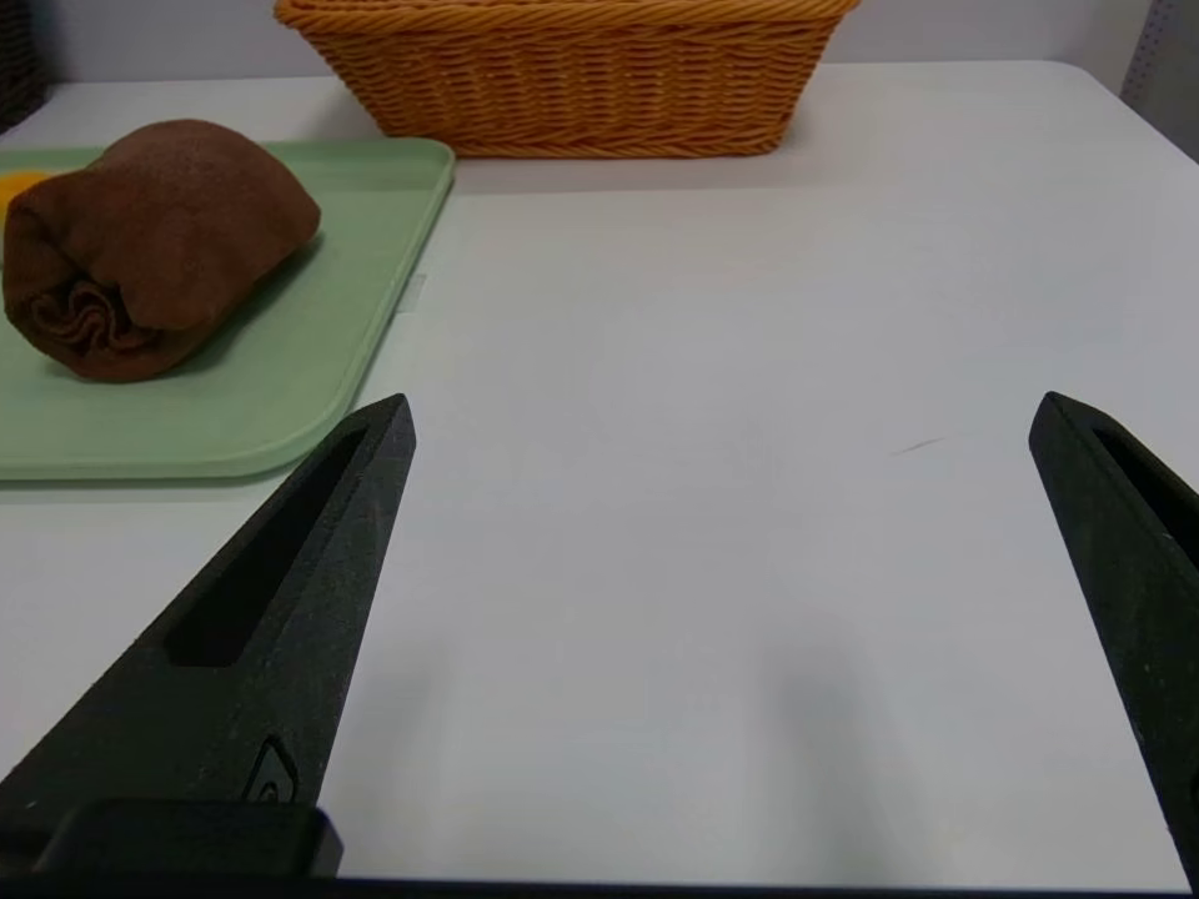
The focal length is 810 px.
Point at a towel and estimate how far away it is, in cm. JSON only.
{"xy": [157, 244], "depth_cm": 27.3}
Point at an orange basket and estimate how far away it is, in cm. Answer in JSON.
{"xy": [575, 75], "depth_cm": 40.7}
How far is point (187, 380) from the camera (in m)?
0.301
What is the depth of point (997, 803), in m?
0.179
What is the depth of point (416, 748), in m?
0.193
